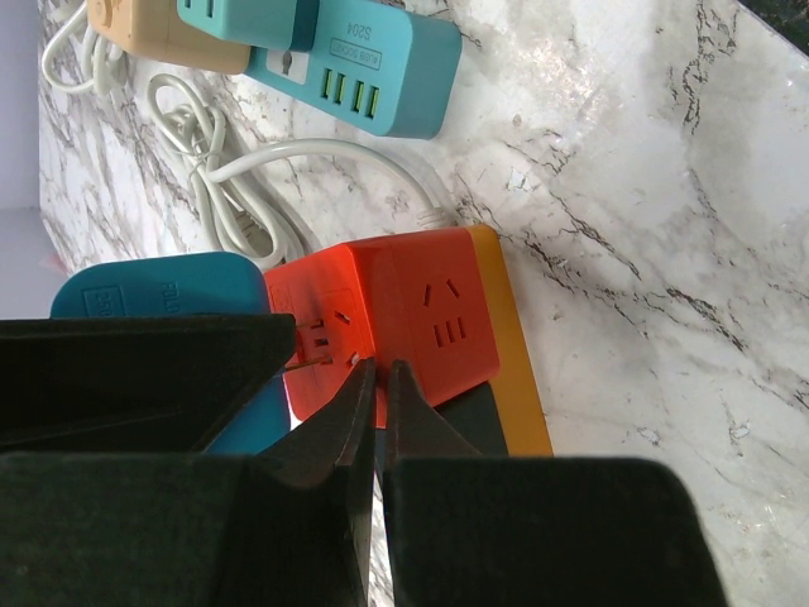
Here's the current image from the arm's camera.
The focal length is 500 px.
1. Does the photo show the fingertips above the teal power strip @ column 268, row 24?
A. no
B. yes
A.
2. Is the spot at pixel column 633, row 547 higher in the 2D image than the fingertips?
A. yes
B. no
B.
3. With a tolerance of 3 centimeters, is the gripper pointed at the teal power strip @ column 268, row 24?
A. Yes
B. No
B.
